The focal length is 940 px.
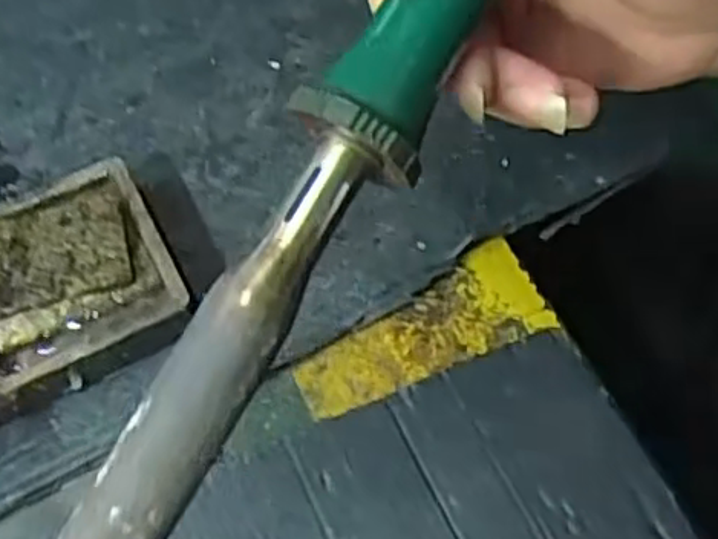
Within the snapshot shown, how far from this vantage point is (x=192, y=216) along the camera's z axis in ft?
1.155

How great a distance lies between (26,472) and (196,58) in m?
0.182

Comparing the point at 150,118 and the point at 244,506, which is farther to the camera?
the point at 150,118

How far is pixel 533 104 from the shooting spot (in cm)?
23.2

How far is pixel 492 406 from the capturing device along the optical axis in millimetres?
303

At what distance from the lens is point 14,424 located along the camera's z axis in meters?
0.305

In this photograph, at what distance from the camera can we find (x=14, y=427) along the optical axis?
30.5 centimetres

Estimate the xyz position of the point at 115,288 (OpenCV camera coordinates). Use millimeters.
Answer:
(-80, 6, 310)

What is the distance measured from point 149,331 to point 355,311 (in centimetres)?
7.0

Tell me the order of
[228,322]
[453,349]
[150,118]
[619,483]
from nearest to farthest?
[228,322] < [619,483] < [453,349] < [150,118]

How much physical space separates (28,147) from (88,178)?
48 millimetres

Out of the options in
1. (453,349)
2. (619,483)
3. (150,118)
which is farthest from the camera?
(150,118)

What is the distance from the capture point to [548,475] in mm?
286

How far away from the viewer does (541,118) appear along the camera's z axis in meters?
0.234

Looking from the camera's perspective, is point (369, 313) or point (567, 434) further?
point (369, 313)

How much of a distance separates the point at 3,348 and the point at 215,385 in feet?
0.441

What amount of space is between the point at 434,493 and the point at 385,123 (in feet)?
0.439

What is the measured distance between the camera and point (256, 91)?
0.381 metres

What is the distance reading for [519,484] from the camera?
286 mm

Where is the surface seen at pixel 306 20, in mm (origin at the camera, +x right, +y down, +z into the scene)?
(-22, -106, 400)

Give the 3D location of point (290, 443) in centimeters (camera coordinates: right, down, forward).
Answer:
(-2.2, 5.6, 30.2)

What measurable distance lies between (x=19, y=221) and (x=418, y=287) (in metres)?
0.141
